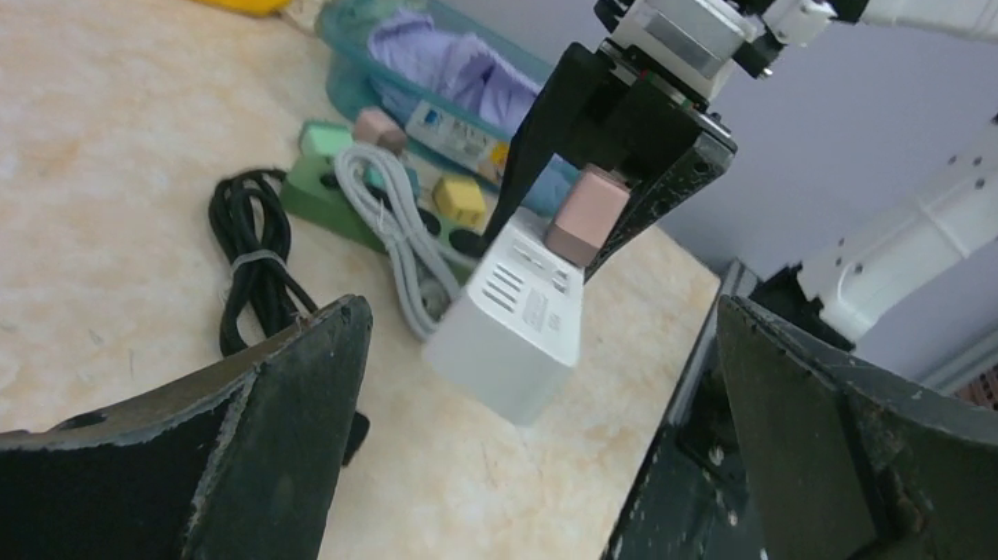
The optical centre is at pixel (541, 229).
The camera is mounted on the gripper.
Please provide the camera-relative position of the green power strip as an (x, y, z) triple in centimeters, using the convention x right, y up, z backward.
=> (-17.7, 2.2, -46.3)
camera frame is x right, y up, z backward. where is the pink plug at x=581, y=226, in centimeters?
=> (2.1, 0.2, -30.8)
